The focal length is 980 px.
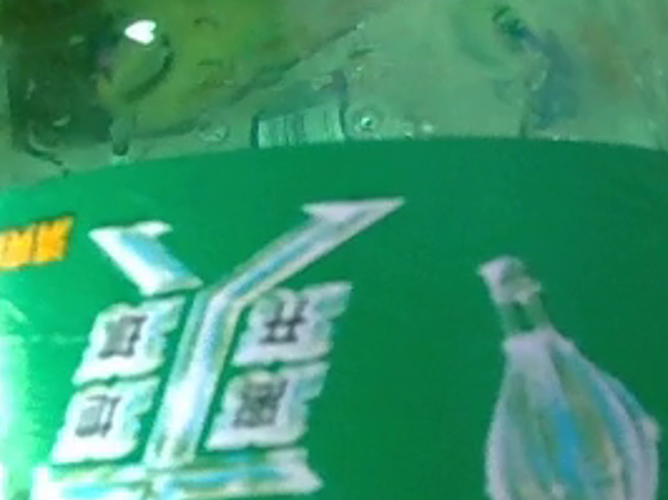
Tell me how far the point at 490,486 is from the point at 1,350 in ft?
0.09

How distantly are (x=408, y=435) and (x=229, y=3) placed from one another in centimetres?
2.9

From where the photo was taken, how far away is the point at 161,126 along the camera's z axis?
2.31 inches

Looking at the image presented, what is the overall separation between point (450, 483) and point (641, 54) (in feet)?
0.11

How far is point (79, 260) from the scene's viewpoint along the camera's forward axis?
56mm

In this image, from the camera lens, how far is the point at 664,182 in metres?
0.06

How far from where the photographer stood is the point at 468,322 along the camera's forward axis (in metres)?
0.05

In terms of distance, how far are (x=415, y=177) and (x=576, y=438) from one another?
0.65 inches

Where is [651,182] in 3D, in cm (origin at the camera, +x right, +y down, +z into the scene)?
(2.0, -0.4, 6.2)

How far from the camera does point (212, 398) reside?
0.173 feet

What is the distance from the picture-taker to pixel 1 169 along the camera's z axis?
0.206ft

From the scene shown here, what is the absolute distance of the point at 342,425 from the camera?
0.05 m

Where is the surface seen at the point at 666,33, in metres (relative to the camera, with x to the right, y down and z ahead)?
(0.024, -0.016, 0.071)

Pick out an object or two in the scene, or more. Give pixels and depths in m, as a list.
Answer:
- green label [287, 468]: 0.051 m

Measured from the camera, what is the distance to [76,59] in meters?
0.06
